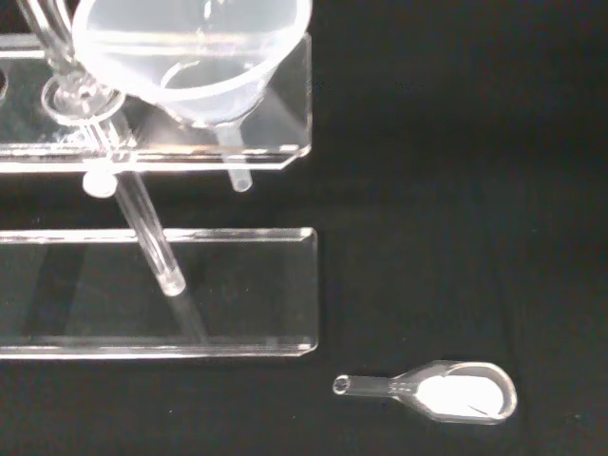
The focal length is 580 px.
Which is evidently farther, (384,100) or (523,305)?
(384,100)

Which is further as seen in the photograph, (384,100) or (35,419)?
(384,100)

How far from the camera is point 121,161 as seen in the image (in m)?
0.242

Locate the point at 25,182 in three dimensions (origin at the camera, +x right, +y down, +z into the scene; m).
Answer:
(-0.223, -0.037, 0.465)

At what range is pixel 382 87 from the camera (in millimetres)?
520

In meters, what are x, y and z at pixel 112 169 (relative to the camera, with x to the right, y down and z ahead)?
(-0.082, -0.025, 0.247)

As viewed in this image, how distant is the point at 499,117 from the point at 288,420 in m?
0.309

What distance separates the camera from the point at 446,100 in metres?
0.509

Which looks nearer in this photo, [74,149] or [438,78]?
[74,149]

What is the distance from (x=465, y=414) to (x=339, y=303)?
10.5 centimetres

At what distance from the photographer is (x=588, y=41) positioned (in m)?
0.551

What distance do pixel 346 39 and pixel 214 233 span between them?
24.9cm

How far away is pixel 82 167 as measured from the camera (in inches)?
9.67

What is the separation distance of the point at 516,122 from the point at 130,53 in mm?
358

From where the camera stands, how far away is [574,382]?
363 mm

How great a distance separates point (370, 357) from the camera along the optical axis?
1.229ft

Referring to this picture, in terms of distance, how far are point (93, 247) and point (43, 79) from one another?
19.2cm

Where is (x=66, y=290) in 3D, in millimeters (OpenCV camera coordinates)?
(-168, 43, 408)

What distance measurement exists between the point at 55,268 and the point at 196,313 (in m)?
0.111

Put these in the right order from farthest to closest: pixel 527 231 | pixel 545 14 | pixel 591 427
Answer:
pixel 545 14 > pixel 527 231 > pixel 591 427

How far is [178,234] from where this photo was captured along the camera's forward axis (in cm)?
43.3

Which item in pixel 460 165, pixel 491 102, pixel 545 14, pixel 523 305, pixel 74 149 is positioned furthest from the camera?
pixel 545 14

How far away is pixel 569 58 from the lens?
1.762 ft
